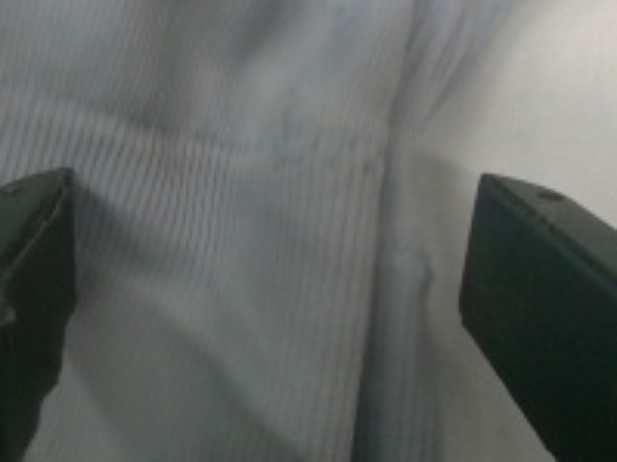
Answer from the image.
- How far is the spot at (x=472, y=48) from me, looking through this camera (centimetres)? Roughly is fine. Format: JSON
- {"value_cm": 11}
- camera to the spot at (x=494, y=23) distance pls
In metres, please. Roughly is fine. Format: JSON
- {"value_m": 0.12}
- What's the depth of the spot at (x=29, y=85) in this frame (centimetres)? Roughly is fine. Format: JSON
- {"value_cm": 10}
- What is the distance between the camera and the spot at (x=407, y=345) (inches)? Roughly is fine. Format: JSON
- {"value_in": 4}
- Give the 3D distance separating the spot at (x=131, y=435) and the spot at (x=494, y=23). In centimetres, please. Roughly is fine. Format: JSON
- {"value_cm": 9}
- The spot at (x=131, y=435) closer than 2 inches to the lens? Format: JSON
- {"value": false}
